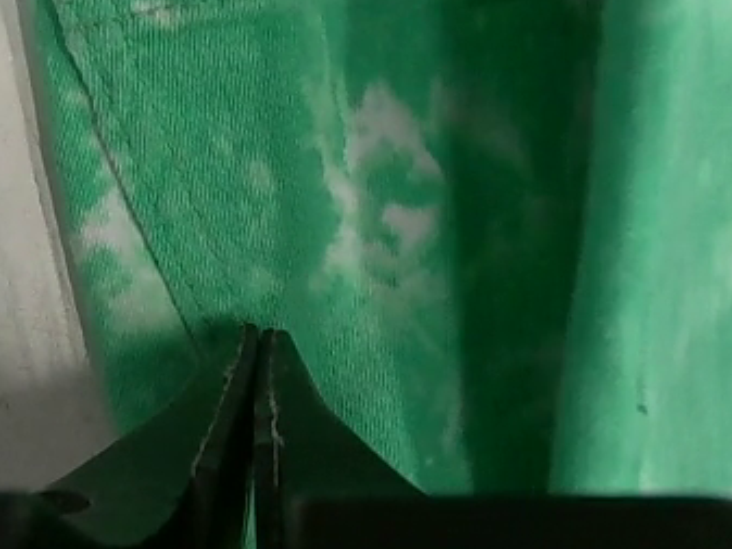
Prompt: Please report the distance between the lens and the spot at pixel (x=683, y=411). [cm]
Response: I'd say 15.9 cm.

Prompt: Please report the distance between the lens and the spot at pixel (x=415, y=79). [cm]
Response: I'd say 15.0 cm.

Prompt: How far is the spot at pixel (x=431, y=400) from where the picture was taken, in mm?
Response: It's 150 mm away.

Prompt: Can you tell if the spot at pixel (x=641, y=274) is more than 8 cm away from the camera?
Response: yes

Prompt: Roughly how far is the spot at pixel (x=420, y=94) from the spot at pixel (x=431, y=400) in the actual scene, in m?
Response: Around 0.054 m.

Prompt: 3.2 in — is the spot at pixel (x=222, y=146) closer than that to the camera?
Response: no

